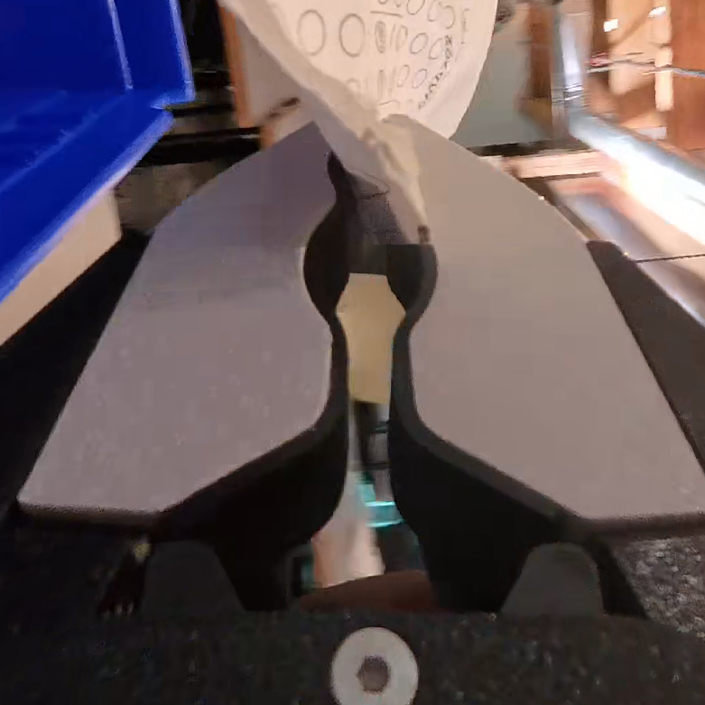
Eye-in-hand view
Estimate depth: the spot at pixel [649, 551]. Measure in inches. 3
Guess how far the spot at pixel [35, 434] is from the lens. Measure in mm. 75
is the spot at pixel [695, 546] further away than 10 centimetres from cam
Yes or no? No.
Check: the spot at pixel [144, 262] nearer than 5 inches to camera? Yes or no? Yes.
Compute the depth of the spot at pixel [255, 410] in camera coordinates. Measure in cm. 8
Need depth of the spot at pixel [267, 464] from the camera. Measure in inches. 3
